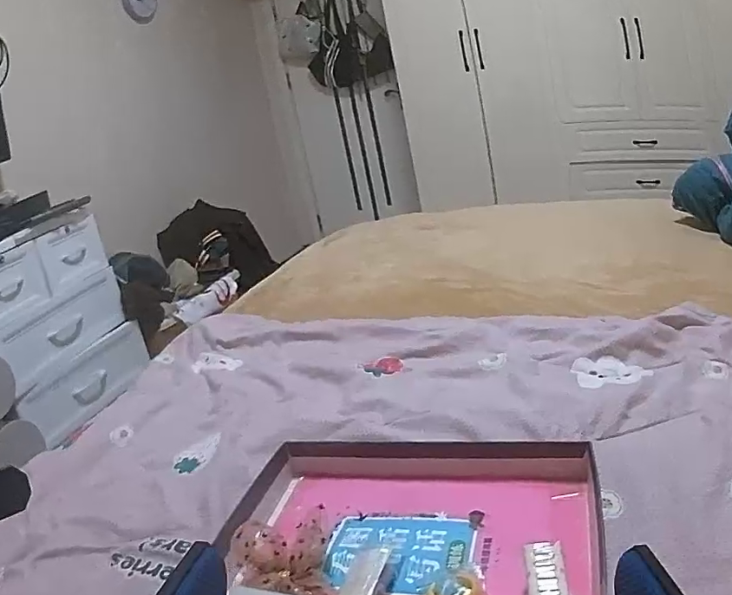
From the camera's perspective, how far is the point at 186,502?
1.633 feet

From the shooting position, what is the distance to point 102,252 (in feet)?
5.310

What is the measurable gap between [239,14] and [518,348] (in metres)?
3.270

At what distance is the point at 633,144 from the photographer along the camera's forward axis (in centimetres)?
234.6

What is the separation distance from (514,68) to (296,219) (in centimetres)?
181.5

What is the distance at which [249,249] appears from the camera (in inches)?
95.63

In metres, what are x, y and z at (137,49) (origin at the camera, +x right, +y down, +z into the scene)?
(-1.116, -1.260, 2.237)

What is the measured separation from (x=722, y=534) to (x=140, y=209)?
2436mm

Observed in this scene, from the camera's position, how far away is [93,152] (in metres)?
2.007

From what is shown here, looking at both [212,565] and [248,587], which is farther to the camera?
[248,587]

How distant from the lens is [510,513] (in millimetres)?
410

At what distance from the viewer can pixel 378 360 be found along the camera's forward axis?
719mm

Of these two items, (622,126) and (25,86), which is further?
(622,126)

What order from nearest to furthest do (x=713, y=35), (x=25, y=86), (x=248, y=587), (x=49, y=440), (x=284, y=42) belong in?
(x=248, y=587) < (x=49, y=440) < (x=25, y=86) < (x=713, y=35) < (x=284, y=42)

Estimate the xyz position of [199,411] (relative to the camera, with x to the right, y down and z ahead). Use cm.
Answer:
(-22.9, 14.7, 69.1)

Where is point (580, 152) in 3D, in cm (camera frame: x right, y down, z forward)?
(103.5, -76.6, 245.1)

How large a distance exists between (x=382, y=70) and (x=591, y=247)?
243.7cm

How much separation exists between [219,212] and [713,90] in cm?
247.8

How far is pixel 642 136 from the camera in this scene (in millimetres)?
2316

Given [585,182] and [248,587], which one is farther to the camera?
[585,182]

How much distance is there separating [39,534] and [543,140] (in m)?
2.593

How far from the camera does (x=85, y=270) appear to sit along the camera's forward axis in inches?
60.64

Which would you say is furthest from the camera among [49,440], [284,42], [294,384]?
[284,42]
